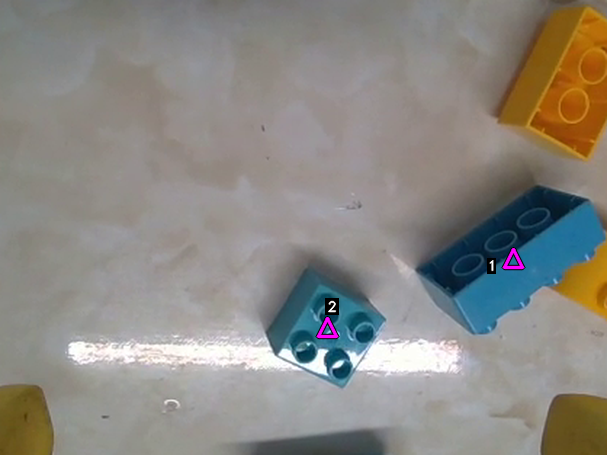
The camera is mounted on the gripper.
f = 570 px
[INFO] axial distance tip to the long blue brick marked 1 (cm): 11.0
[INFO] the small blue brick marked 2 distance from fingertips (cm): 11.5
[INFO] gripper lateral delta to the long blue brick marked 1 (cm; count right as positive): +7.8
